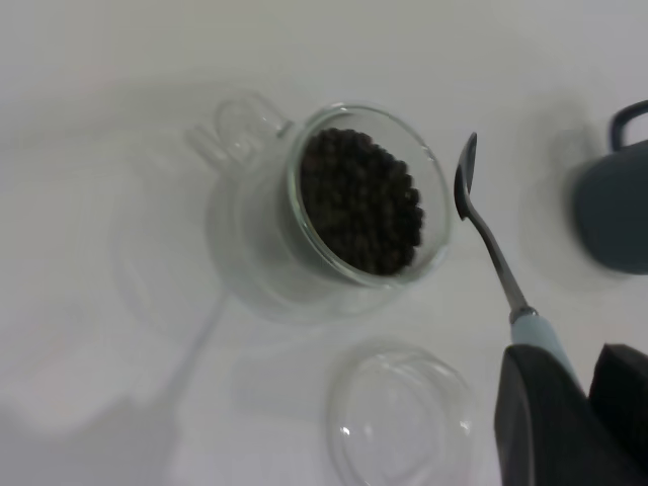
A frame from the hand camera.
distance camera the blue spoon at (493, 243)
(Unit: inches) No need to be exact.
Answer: roughly 17 in
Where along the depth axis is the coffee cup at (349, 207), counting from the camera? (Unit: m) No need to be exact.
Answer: roughly 0.29 m
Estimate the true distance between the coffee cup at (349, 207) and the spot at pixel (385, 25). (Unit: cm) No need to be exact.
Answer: roughly 20 cm
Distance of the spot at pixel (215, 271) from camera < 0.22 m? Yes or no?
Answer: no
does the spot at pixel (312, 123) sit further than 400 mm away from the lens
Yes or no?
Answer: no
